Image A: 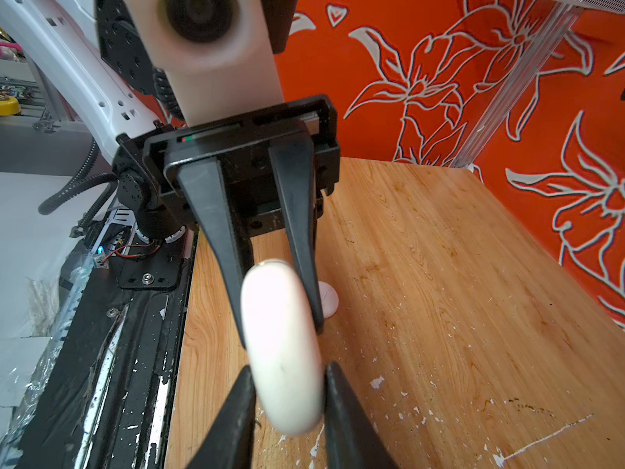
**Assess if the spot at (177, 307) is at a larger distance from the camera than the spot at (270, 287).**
Yes

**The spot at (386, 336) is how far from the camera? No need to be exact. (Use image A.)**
~15 in

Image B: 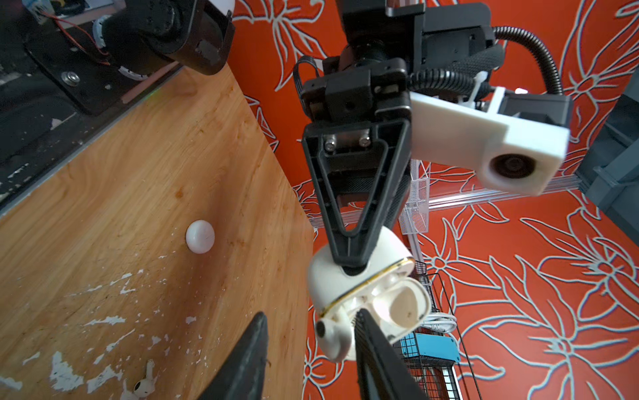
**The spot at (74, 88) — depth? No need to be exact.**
~9 in

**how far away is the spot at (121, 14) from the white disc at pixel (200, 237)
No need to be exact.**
~11 in

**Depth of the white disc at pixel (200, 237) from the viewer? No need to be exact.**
~14 in

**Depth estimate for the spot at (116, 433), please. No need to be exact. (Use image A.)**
~9 in

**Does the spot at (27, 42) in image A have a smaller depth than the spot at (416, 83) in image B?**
No

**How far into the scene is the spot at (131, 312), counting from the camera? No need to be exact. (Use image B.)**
~10 in

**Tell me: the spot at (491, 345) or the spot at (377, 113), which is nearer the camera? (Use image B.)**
The spot at (377, 113)

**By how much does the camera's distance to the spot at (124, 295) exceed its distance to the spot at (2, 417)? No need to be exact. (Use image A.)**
~4 in

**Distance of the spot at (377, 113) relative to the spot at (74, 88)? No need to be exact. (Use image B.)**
~13 in

